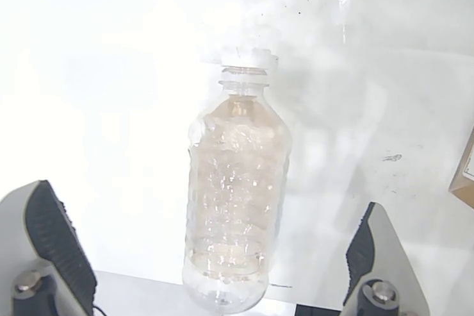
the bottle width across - 6cm.
